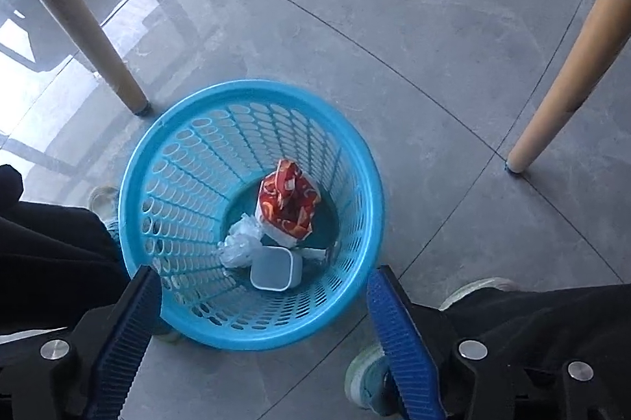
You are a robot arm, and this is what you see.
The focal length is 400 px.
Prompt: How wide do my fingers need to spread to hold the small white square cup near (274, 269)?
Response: ~7.3 centimeters

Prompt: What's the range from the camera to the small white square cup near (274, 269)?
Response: ~55.1 centimeters

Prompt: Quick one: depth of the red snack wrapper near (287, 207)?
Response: ~56.7 centimeters

